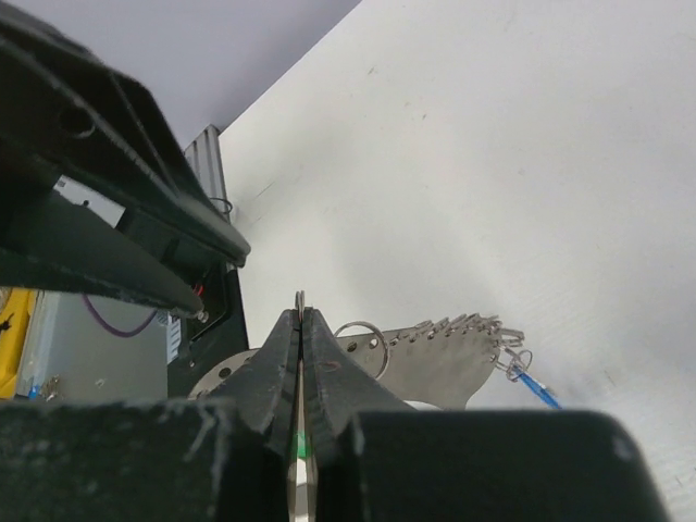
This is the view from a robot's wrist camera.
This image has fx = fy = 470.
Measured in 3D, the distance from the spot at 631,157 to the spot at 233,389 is 0.350 metres.
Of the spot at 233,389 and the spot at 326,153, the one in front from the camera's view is the spot at 233,389.
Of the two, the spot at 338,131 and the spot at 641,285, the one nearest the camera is the spot at 641,285.
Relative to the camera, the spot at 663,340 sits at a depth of 0.282 metres.
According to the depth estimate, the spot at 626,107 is 0.360 metres from the camera.
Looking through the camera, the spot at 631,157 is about 0.341 metres away.
